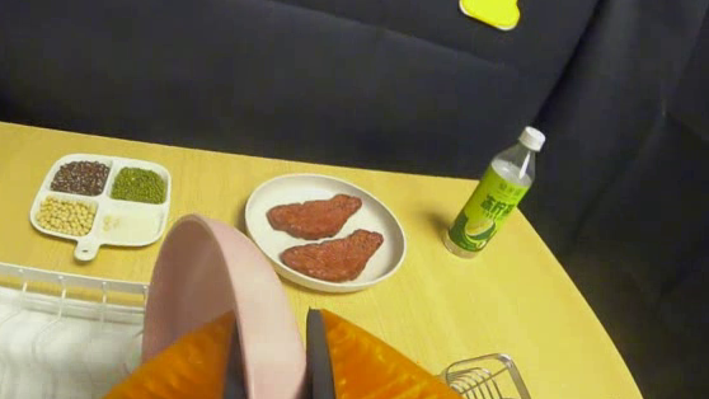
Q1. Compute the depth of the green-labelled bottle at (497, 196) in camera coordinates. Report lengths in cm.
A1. 48.9 cm

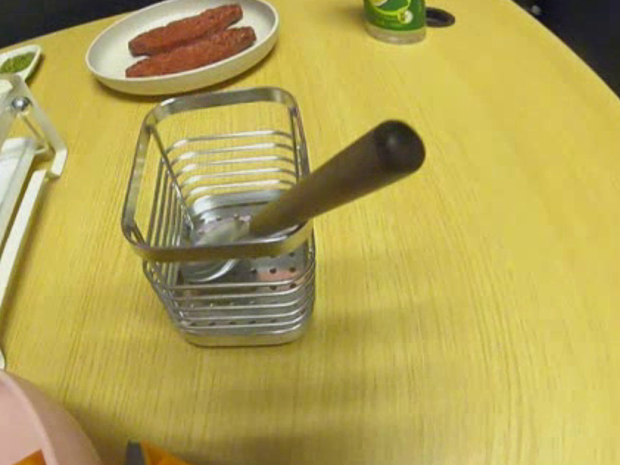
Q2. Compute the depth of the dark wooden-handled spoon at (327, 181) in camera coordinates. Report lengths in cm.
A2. 13.4 cm

